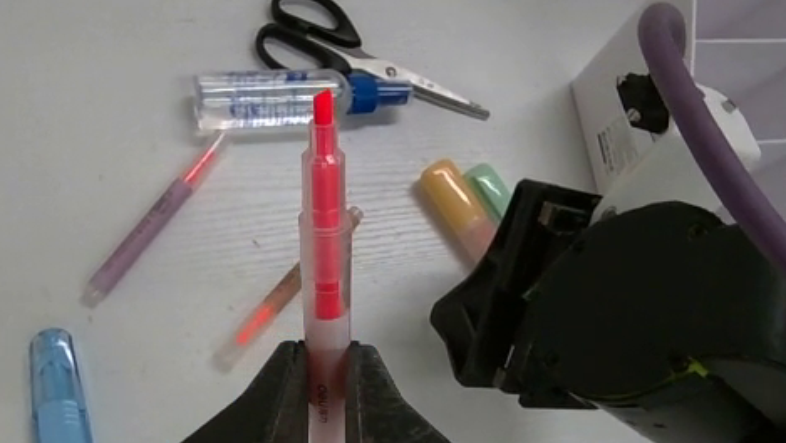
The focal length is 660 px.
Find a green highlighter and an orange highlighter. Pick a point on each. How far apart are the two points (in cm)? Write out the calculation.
Green highlighter: at (481, 178), depth ≈ 40.5 cm
Orange highlighter: at (444, 187), depth ≈ 39.6 cm
Gap across the image ≈ 2.5 cm
Depth gap = 40.5 − 39.6 = 0.9 cm
Total distance = √(gap across the image² + depth gap²) = √(2.5² + 0.9²) = 2.7 cm
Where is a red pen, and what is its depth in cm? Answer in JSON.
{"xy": [325, 220], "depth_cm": 12.6}
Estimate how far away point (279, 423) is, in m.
0.096
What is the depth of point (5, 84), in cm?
36.2
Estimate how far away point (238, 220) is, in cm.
37.6
